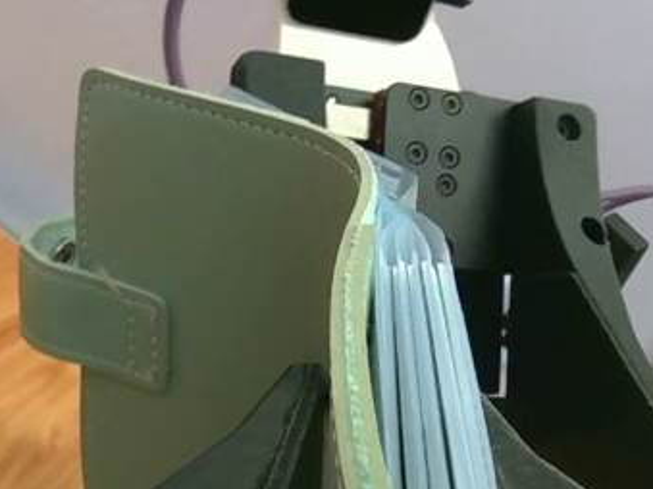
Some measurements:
Report the depth value at pixel (97, 83). Use cm. Reply in plain English. Answer: The depth is 15.0 centimetres.
Please report the distance between the lens and pixel (266, 341). Use cm. Reply in plain English. Answer: I'd say 15.2 centimetres.
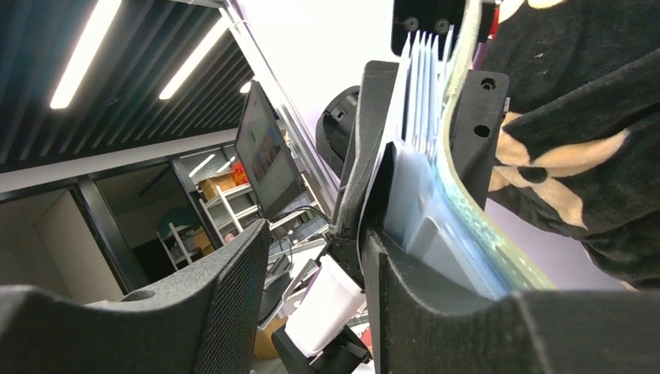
Report the depth value at pixel (183, 238). Use cm. Reply in plain English. Answer: The depth is 447.0 centimetres.
Please report the distance between the lens and pixel (59, 224). Use cm. Reply in plain English. Answer: I'd say 396.7 centimetres.
